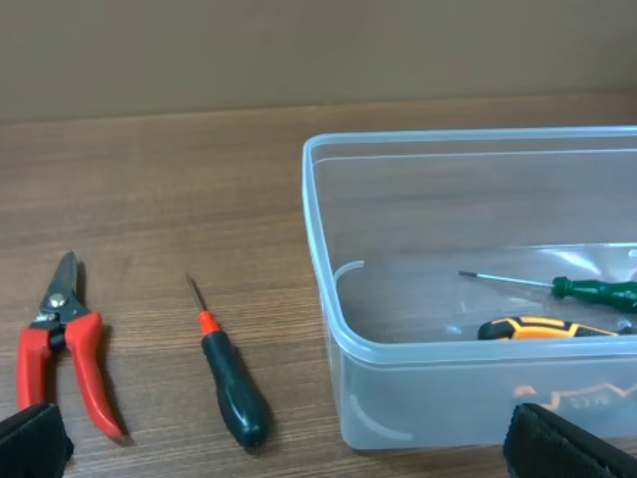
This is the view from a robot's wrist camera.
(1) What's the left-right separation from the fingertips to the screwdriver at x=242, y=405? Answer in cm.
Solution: 2.5 centimeters left
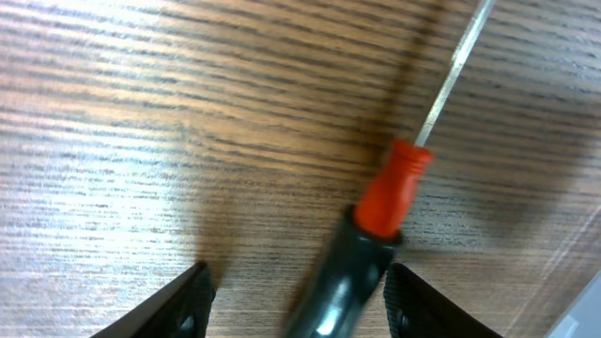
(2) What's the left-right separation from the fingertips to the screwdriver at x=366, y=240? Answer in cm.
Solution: 1.9 centimeters right
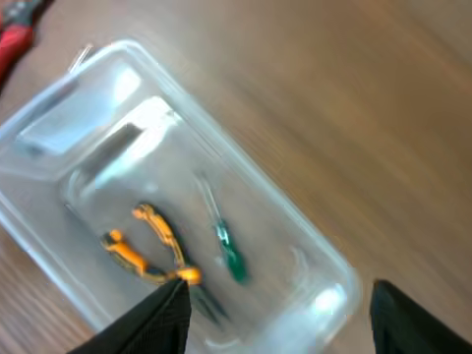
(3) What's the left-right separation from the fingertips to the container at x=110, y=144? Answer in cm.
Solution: 20.9 centimeters left
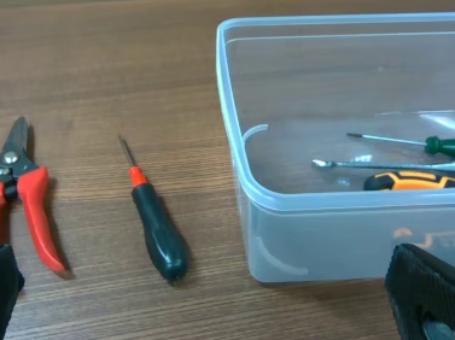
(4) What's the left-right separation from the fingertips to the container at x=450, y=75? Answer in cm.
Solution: 22.1 centimeters right
